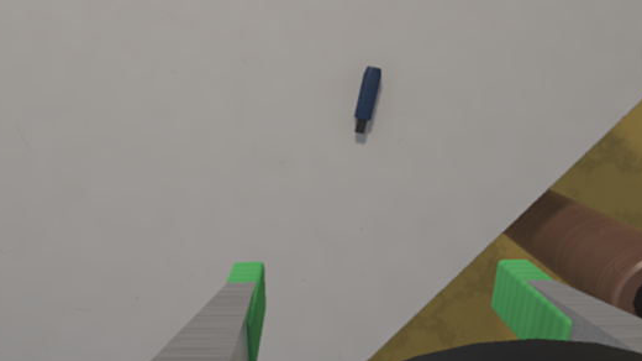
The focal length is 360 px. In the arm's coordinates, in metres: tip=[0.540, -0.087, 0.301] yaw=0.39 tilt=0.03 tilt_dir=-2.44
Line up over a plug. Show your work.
Plug: at (367, 97)
Going straight down, the gripper lands at: (336, 153)
Gap right in the picture ≈ 0.023 m
Gap up in the picture ≈ 0.049 m
Picture right, in the arm's axes = (cos(yaw), sin(yaw)) = (cos(0.39), sin(0.39)) = (0.925, 0.380)
Picture up, in the arm's axes = (-sin(yaw), cos(yaw)) = (-0.380, 0.925)
Move = gap right × picture right + gap up × picture up = 0.023 × (0.925, 0.380) + 0.049 × (-0.380, 0.925) = (0.003, 0.054) m
Goal = tip + move = (0.540, -0.087) + (0.003, 0.054) = (0.543, -0.033) m
Distance to move = √(0.003² + 0.054²) = 0.054 m
Lined up to begin with (within 0.02 m)? 0.054 ≥ 0.02, so no
